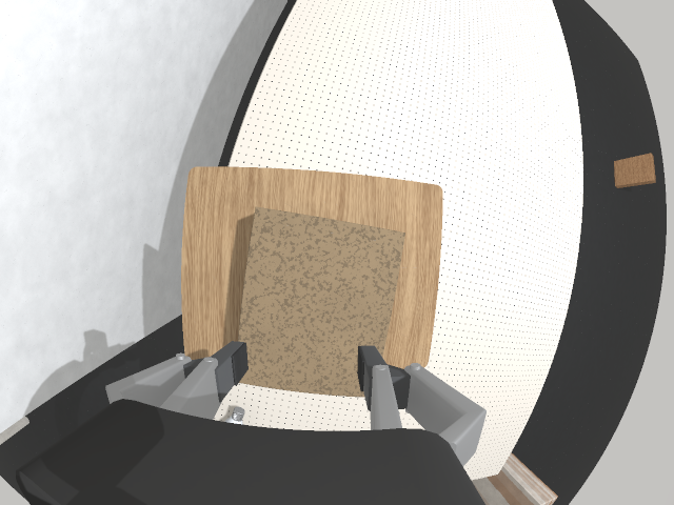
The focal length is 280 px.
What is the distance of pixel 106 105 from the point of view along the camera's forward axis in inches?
14.62

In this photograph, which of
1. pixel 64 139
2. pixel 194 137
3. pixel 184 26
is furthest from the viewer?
pixel 194 137

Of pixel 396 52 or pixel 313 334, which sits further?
pixel 396 52

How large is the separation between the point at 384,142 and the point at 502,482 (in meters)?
1.191

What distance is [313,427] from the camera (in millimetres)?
364

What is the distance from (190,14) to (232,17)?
307mm

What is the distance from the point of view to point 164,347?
45.59 inches

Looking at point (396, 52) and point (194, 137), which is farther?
point (194, 137)

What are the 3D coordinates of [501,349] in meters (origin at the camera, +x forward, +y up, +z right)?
(0.401, -0.169, 0.285)

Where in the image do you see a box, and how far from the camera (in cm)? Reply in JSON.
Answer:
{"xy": [315, 300], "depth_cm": 31.4}

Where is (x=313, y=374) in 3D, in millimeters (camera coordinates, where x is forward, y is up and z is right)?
(317, -149, -29)

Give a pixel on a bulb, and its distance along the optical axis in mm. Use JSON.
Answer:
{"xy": [236, 416], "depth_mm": 327}

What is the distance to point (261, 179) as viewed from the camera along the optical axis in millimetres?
342

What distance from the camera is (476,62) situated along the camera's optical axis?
0.380 metres

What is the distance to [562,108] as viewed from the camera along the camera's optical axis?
0.412m

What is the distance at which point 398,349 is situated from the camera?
0.373m

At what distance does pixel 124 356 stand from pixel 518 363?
169.5 cm

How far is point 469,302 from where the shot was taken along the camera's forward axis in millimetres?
388

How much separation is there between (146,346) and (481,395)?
1.467 metres
